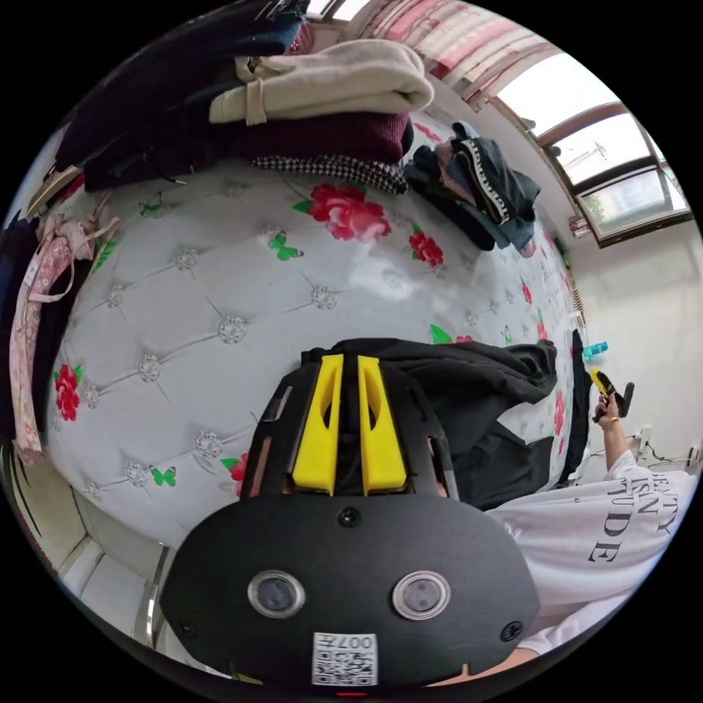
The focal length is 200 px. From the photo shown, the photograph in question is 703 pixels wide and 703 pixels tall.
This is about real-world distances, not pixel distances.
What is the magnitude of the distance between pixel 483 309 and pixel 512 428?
0.338 metres

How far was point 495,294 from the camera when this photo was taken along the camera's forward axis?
490mm

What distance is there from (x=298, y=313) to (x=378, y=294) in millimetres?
138

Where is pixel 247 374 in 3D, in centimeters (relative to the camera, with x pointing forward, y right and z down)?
(24.4, -13.9, 2.4)

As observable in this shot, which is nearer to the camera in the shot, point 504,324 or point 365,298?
point 365,298

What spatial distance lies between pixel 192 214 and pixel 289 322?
26.1 centimetres

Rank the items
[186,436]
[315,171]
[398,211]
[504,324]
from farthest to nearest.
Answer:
[504,324] → [398,211] → [315,171] → [186,436]

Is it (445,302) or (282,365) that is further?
(445,302)

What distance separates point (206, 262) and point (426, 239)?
43.2 centimetres

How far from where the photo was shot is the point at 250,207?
0.265 m

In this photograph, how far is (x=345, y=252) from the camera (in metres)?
0.320

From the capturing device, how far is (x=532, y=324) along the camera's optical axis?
0.588m

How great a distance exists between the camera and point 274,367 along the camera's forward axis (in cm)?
25.9

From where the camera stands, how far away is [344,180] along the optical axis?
0.341 metres

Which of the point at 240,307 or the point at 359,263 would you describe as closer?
the point at 240,307

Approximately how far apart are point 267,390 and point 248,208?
0.974 ft

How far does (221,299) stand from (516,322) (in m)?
0.753

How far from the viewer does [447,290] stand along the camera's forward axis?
404mm

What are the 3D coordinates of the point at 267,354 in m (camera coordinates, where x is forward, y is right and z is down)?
(0.257, -0.115, -0.002)

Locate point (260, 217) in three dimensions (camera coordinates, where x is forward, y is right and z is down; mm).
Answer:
(270, -154, -226)

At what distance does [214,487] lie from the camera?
0.202m

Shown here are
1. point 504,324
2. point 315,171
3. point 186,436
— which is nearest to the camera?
point 186,436

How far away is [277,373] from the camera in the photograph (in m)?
0.260
